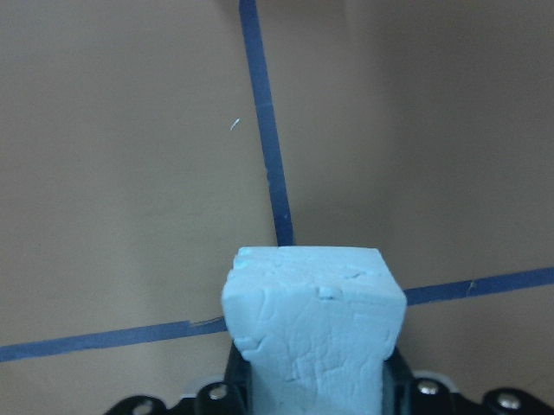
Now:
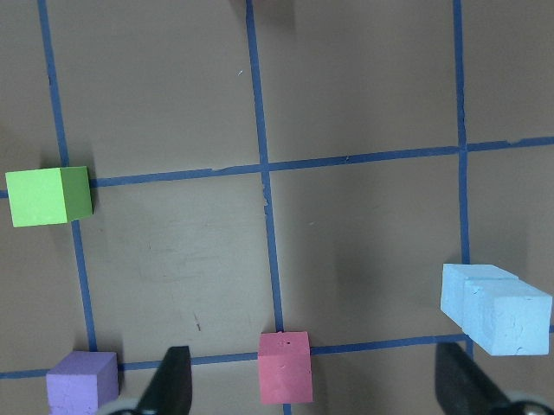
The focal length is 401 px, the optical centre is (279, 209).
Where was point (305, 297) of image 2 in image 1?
out of view
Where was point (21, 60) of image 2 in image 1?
out of view
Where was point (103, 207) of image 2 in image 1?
out of view
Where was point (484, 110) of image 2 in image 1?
out of view
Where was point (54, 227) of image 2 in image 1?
out of view
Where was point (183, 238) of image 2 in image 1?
out of view
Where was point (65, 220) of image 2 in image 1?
out of view
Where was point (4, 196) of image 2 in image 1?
out of view
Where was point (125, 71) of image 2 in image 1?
out of view
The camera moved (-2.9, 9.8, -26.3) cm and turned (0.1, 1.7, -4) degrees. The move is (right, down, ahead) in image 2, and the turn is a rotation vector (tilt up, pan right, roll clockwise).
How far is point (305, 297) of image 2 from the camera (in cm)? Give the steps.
Same point in image 1: out of view, so can't triangulate
Estimated depth ≈ 51.1 cm
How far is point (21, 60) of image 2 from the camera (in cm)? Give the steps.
Same point in image 1: out of view, so can't triangulate
Estimated depth ≈ 49.0 cm
